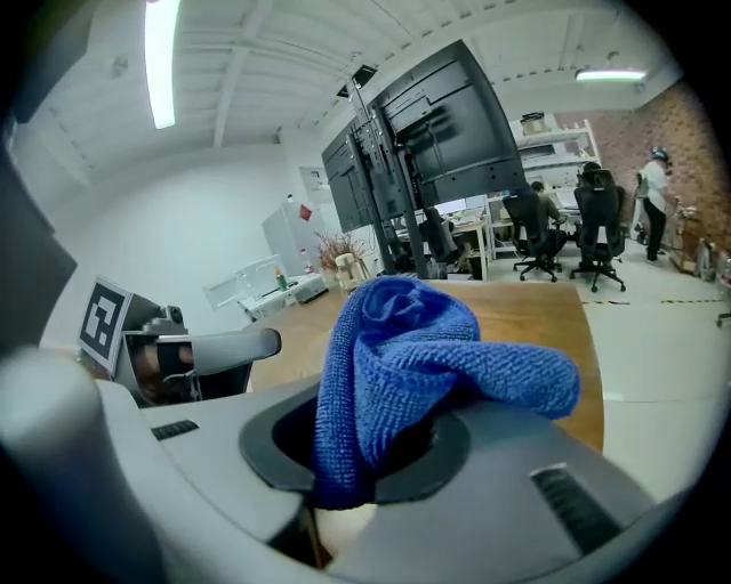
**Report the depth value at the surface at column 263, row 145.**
Roughly 1.79 meters.

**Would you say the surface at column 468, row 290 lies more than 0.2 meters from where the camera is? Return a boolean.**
True

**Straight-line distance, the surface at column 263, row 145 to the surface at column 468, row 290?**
Roughly 2.95 meters.

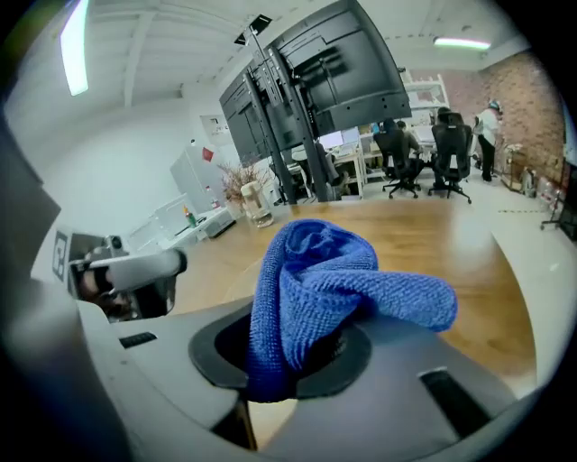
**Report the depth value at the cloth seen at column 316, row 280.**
Roughly 0.07 meters.

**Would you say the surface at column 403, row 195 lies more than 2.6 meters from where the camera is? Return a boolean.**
False

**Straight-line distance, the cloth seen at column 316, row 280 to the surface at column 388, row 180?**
Roughly 3.24 meters.

